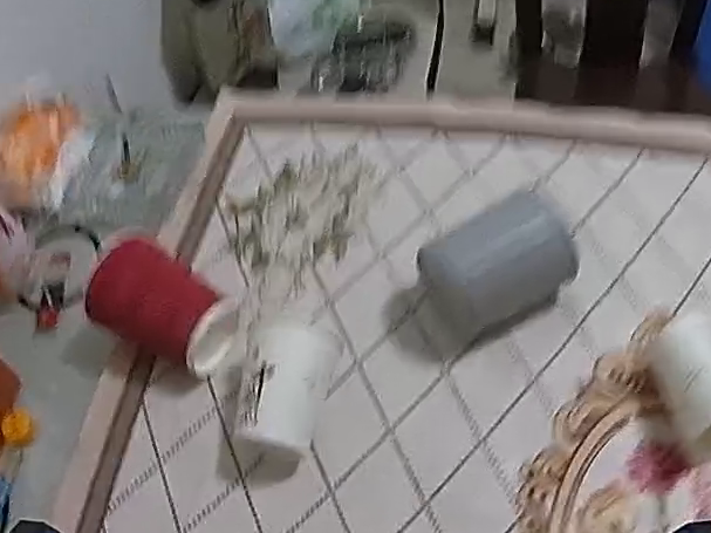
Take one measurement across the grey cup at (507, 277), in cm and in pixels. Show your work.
Actual size ≈ 8.1 cm
Endpoints: (473, 217), (526, 311)
Apparent size = √((526 - 473)² + (311 - 217)²) = 108 px
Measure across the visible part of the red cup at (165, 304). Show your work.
Actual size ≈ 7.0 cm
Endpoints: (141, 345), (188, 267)
Apparent size = √((188 - 141)² + (345 - 267)²) = 91 px
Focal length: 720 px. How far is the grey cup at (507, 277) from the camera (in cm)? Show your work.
Depth = focal length × actual size / apparent size = 720 × 8.1 / 108 = 54.0 cm
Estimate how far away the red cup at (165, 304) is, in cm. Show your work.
Depth = focal length × actual size / apparent size = 720 × 7.0 / 91 = 55.4 cm
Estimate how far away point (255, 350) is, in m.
0.505
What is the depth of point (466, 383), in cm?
53.9
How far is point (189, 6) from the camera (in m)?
1.058
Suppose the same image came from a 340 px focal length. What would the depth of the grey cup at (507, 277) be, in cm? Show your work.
Depth = focal length × actual size / apparent size = 340 × 8.1 / 108 = 25.5 cm
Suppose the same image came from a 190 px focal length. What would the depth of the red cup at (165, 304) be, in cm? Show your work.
Depth = focal length × actual size / apparent size = 190 × 7.0 / 91 = 14.6 cm
